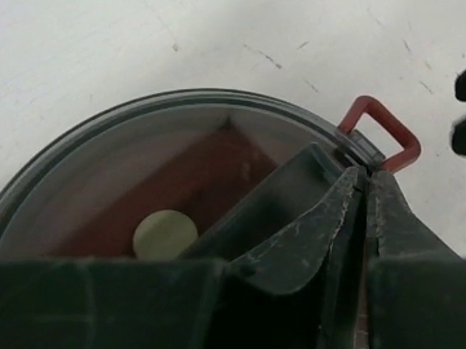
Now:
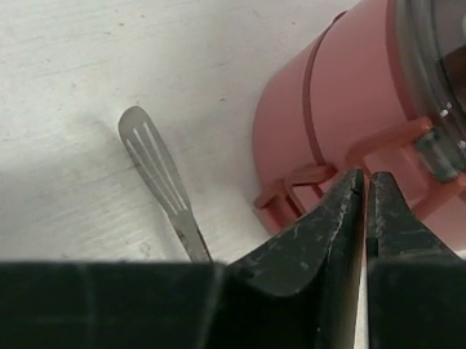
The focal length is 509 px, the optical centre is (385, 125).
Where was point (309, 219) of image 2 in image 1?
on the gripper
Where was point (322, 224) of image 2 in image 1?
on the gripper
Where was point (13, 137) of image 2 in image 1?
out of view
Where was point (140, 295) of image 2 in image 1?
on the gripper
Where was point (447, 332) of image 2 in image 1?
on the gripper
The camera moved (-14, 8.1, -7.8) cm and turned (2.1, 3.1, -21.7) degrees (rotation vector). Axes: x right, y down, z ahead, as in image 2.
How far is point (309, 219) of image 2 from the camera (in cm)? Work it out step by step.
Match in image 1: it moves with the camera, so can't triangulate
Depth by eye ≈ 10.3 cm
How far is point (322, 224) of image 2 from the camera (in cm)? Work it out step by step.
Match in image 1: it moves with the camera, so can't triangulate
Depth by eye ≈ 10.0 cm
